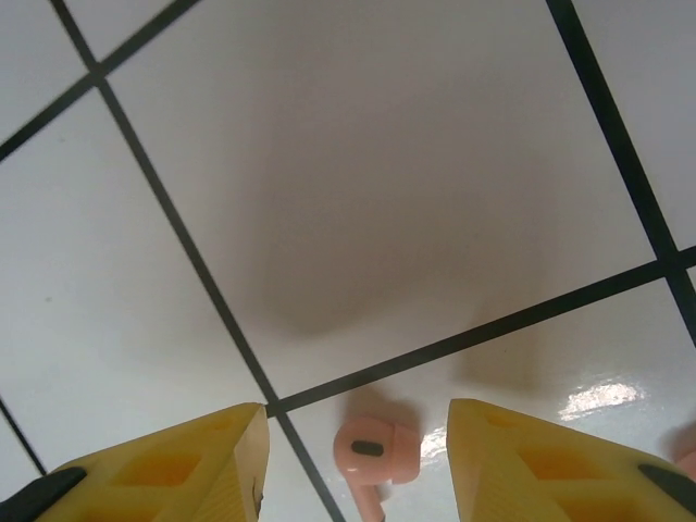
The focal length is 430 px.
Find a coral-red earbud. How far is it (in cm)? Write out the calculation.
Position in the image: (375, 448)
Endpoints: (339, 469), (419, 469)
Span in the image = 419 - 339 = 80 px
Physical span ≈ 2.1 cm
Depth = focal length × physical span / span in the image = 430 × 2.1 / 80 = 11.3 cm
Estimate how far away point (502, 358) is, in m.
0.099
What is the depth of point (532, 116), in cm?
8.7
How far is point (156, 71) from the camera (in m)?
0.106
